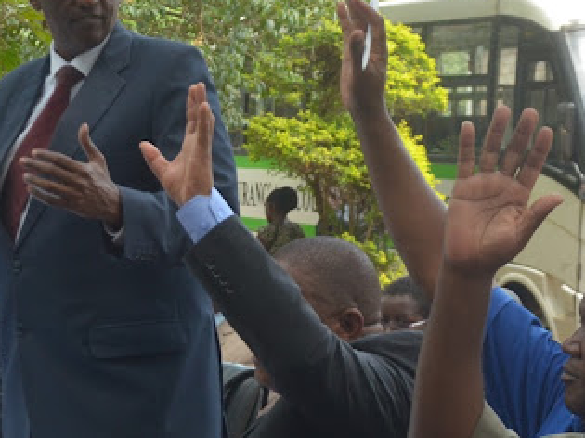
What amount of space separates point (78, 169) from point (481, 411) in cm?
105

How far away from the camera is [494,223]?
2.58m

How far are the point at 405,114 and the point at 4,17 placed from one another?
22.0 ft

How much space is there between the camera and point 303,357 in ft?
9.96

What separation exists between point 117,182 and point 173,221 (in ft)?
1.44

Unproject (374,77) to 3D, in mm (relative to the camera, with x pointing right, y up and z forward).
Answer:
(161, 280, 3256)

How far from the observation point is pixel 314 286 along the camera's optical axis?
3542 mm

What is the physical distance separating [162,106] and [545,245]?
9.22 m

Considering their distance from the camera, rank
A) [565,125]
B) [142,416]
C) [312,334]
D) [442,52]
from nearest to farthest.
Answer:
[312,334], [142,416], [565,125], [442,52]

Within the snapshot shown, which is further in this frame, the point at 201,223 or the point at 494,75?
the point at 494,75

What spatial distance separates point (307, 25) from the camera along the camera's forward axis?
1460cm

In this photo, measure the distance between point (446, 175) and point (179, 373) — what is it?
1105 cm

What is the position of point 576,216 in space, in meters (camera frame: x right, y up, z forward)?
(2.13, 0.02, 12.39)

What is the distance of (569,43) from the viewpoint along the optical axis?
507 inches

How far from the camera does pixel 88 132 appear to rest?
3677 mm

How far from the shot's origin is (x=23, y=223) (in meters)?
3.93

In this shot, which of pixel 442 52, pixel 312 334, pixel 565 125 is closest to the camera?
pixel 312 334

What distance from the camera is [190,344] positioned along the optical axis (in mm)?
3925

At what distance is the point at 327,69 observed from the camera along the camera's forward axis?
15446 mm

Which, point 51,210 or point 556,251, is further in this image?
point 556,251

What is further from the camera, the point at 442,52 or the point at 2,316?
the point at 442,52

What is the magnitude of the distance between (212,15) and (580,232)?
394cm

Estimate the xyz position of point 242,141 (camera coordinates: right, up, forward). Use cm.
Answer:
(-57, 87, 1850)
